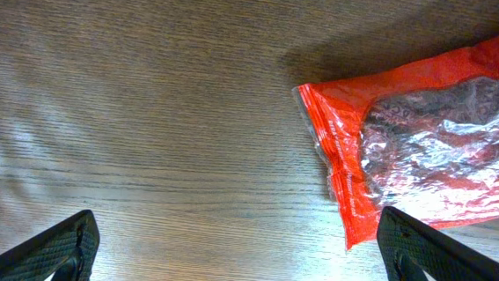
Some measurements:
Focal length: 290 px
<question>Verify: TCP axis passes within 1 inch of the red snack bag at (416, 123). Reply YES or NO.</question>
<answer>NO.</answer>
